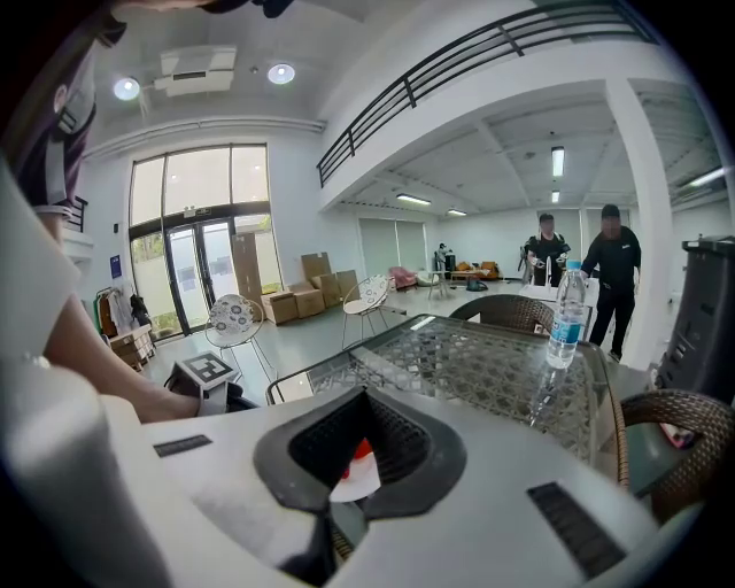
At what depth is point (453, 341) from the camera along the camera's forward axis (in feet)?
1.498

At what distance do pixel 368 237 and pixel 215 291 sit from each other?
4.182 m

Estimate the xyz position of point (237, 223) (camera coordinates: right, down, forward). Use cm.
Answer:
(-291.0, -171.2, 311.9)

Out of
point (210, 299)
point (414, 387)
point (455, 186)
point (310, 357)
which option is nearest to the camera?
point (414, 387)

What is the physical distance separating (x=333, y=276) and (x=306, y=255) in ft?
2.568

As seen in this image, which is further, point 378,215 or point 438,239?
point 438,239

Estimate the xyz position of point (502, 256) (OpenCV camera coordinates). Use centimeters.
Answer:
(443.0, -145.6, 482.9)

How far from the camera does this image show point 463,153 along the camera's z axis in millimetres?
2100

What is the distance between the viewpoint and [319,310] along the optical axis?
3348 millimetres

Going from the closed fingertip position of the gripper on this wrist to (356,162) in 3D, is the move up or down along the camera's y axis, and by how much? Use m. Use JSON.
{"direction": "up", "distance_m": 2.378}

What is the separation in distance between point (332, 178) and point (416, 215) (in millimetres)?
3713

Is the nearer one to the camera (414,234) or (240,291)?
(240,291)

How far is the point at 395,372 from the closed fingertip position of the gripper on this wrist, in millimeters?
303

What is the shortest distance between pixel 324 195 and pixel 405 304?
10.306 feet

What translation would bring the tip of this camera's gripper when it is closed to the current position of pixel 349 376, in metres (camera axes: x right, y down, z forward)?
(-0.038, 0.126, 0.285)

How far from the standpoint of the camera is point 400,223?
5.643 m

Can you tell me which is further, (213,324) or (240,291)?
(240,291)

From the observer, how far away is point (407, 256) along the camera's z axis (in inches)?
236.33

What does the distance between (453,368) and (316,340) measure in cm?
203.9

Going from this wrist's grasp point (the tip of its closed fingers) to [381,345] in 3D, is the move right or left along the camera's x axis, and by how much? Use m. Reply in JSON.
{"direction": "right", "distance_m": 0.047}

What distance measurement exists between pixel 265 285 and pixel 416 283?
15.125ft

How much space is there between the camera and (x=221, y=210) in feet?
9.341

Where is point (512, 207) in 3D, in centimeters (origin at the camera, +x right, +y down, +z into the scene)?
(459.8, -298.0, 419.6)

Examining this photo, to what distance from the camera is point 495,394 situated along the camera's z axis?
0.818 ft

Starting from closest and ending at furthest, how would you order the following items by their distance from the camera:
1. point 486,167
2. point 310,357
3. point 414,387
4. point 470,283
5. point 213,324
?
point 414,387, point 213,324, point 310,357, point 486,167, point 470,283

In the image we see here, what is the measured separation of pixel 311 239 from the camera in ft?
12.897

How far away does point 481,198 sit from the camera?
13.020 ft
